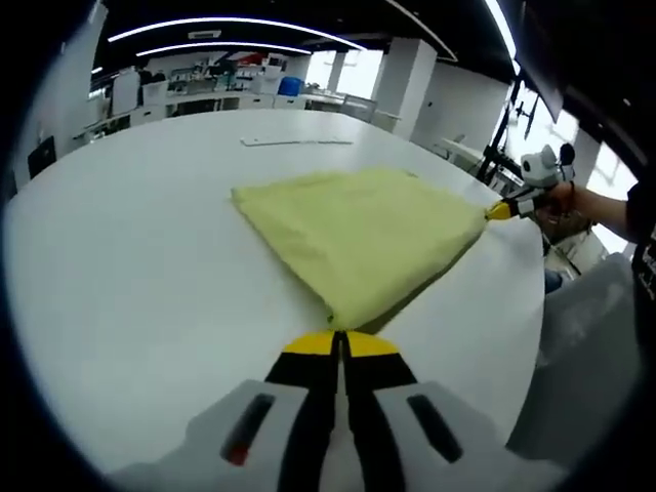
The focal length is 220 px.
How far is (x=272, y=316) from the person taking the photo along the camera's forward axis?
13.8 cm

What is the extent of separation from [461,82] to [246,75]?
5681 mm

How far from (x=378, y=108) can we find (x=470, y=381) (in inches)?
195.49

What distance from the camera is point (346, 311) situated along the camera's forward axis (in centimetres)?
13.4

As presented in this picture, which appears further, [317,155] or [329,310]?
[317,155]

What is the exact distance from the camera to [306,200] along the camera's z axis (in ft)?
0.830

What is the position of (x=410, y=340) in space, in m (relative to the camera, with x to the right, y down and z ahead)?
(0.055, 0.075, 0.144)

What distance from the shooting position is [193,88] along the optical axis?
86.67 inches

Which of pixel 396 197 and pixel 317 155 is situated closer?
pixel 396 197

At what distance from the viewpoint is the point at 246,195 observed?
9.39 inches

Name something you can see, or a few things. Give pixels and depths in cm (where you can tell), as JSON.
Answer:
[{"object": "white table", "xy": [124, 265]}, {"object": "yellow-green folded garment", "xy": [359, 231], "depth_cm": 22.2}]

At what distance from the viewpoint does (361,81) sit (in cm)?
479.1

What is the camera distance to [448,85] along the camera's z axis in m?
3.620

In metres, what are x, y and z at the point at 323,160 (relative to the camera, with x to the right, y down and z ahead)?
(-0.028, -0.156, 0.397)

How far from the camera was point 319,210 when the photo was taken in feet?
0.790

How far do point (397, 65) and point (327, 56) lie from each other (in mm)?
3325

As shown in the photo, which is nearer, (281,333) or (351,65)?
(281,333)

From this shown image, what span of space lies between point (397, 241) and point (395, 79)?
4.793m
